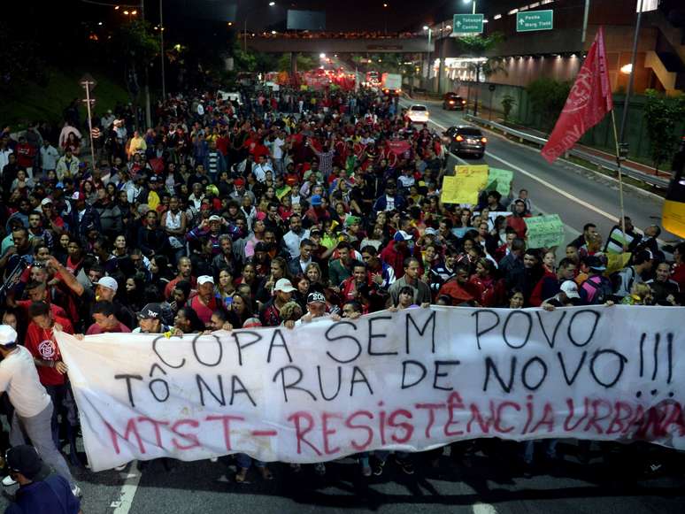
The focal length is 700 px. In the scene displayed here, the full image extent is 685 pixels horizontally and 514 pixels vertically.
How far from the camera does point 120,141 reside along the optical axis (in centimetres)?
2298

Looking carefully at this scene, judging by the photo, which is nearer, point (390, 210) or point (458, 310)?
point (458, 310)

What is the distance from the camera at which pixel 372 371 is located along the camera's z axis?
5.78m

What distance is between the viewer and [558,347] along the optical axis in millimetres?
5812

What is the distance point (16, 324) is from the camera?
6359 mm

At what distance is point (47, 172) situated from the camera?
1642cm

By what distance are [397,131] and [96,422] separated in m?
21.2

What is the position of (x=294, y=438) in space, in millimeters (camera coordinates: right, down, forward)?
(-398, 1497, 5773)

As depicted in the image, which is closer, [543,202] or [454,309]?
[454,309]

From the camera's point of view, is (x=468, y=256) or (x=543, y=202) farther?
(x=543, y=202)

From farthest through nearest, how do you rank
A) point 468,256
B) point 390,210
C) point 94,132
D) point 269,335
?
point 94,132 → point 390,210 → point 468,256 → point 269,335

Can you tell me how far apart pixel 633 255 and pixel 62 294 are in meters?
7.36

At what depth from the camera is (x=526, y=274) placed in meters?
8.38

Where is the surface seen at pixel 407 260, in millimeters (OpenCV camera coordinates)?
(749, 41, 8062)

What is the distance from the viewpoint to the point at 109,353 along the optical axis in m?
5.64

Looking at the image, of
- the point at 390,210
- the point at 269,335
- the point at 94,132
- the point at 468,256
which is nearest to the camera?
the point at 269,335

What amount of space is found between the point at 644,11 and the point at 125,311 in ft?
152

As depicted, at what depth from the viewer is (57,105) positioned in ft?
112

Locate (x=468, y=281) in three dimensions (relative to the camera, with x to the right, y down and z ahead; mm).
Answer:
(1447, 284, 8031)

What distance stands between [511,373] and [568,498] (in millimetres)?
1084

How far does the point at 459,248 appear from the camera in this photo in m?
10.1

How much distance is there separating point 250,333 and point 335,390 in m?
0.85

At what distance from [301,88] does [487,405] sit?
178 ft
